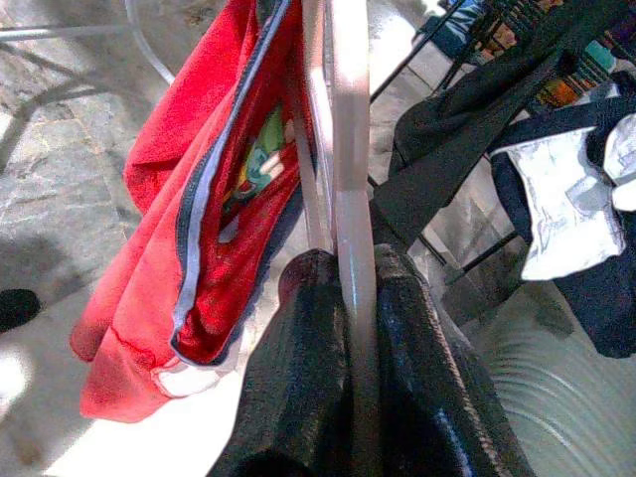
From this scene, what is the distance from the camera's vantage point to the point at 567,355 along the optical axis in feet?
2.005

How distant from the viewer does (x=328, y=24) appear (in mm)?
64

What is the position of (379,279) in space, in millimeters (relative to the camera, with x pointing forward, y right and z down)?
(73, 11, 8)

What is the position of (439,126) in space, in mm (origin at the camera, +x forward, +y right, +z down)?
(542, 161, -146)

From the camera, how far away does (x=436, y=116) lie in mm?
573

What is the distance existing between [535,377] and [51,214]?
2.907 ft

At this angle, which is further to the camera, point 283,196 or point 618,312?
point 618,312

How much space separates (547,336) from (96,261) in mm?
804

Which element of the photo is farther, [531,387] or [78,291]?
[78,291]

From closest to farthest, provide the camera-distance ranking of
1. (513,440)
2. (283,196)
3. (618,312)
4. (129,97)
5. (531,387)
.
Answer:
(513,440), (283,196), (618,312), (531,387), (129,97)

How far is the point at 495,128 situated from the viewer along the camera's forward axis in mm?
498

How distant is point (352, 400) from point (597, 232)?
0.522m

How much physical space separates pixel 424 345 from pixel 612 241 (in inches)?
19.97

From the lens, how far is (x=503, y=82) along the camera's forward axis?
490mm

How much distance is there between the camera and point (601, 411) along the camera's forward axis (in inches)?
22.63

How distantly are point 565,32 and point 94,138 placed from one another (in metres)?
0.885

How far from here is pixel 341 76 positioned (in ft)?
0.207

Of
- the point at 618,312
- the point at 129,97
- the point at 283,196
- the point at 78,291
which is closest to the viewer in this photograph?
the point at 283,196

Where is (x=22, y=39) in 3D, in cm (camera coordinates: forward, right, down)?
(89.7, -67.1, -43.8)

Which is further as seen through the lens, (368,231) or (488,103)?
(488,103)

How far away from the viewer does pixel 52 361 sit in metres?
0.666

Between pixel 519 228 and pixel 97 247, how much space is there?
737mm

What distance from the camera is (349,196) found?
7.3cm
